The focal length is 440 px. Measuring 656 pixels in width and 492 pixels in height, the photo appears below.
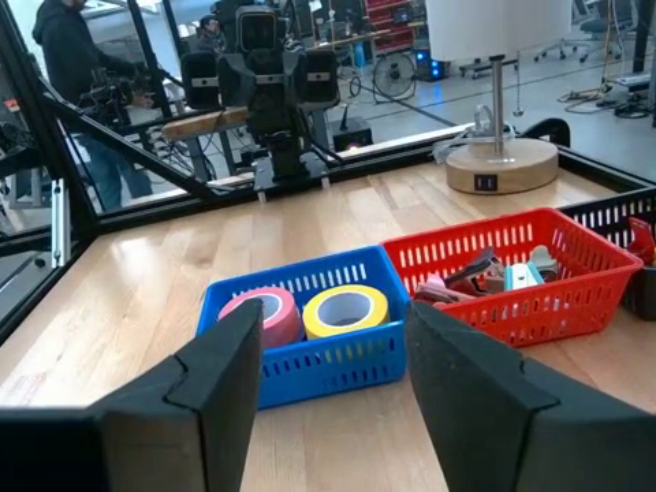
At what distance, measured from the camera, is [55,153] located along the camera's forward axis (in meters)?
0.670

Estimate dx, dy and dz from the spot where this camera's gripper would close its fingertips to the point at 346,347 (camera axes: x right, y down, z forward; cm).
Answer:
(0.9, 4.7, 17.7)

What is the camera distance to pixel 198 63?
0.523 m

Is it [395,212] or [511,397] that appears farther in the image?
[395,212]

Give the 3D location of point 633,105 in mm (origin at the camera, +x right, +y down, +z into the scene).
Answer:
(2339, -1077, 3568)

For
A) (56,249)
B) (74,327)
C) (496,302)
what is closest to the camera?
(496,302)

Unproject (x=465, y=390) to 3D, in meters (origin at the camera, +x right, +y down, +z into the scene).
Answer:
(0.024, 0.025, 0.079)

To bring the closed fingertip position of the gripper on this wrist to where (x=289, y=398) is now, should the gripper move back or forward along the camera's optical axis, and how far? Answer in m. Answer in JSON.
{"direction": "forward", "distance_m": 0.199}

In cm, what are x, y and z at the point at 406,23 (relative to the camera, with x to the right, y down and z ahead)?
(72.8, -208.2, 421.0)

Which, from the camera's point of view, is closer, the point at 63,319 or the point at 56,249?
the point at 63,319

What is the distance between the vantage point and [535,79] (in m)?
4.755

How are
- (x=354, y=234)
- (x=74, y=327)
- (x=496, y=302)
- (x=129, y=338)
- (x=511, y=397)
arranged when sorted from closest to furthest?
(x=511, y=397)
(x=496, y=302)
(x=129, y=338)
(x=74, y=327)
(x=354, y=234)

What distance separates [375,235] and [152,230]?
38.1 cm

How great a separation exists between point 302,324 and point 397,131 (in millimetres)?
3366

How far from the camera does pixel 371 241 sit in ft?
1.719

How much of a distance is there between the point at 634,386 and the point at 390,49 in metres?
4.432

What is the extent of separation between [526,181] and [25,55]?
2.348ft

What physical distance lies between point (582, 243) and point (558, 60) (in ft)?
18.799

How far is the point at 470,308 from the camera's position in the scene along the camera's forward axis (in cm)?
29.7

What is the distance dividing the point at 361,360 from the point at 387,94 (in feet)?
13.990

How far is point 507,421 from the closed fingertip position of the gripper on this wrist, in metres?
0.050

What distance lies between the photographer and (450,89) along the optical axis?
4.362 meters

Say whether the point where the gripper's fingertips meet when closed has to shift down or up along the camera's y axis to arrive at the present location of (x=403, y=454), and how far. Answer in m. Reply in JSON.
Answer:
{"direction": "down", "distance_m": 0.104}

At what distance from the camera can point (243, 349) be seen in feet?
0.263

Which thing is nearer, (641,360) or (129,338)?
(641,360)

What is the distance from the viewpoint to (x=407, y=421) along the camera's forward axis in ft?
0.934

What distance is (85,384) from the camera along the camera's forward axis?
1.221 feet
